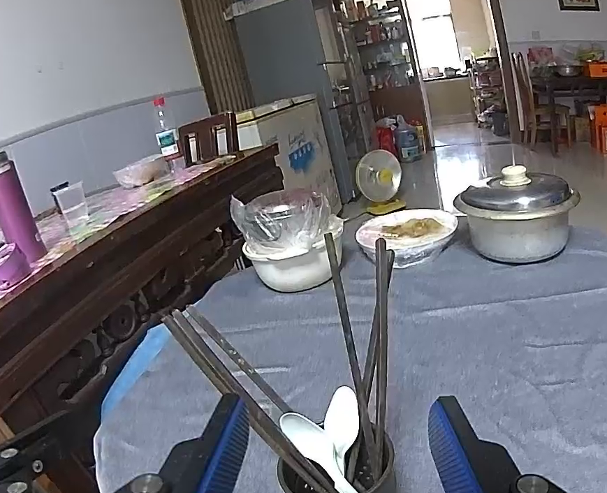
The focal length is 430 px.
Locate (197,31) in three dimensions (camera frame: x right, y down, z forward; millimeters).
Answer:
(-739, -1485, 2619)

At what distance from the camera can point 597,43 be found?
3.510 meters

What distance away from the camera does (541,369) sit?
1.347 feet

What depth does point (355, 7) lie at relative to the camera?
171.53 inches

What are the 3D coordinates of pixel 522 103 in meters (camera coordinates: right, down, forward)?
(2.338, -1.617, 4.060)

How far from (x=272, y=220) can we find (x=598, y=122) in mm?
4120

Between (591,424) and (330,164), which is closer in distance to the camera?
(591,424)

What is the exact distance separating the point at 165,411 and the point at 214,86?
266.5 centimetres

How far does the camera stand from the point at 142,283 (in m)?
0.716

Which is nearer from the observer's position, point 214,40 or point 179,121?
point 179,121

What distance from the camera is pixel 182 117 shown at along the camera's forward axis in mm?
2464

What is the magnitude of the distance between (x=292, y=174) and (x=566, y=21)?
3.790m

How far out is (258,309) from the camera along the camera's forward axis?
2.353ft

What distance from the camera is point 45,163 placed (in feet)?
5.053

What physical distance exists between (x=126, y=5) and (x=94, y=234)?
1.995m

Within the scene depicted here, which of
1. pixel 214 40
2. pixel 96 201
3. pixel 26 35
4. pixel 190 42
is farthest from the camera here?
pixel 214 40

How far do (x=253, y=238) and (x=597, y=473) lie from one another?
1.988 feet

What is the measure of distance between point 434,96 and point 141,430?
17.250ft

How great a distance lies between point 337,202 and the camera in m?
3.026

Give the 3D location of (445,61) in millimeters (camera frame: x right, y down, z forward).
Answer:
(1664, -2278, 4642)

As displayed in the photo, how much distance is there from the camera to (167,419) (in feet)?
1.634

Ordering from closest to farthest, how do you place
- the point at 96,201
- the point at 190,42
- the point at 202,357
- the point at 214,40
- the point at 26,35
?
the point at 202,357
the point at 96,201
the point at 26,35
the point at 190,42
the point at 214,40

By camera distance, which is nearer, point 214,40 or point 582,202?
point 582,202
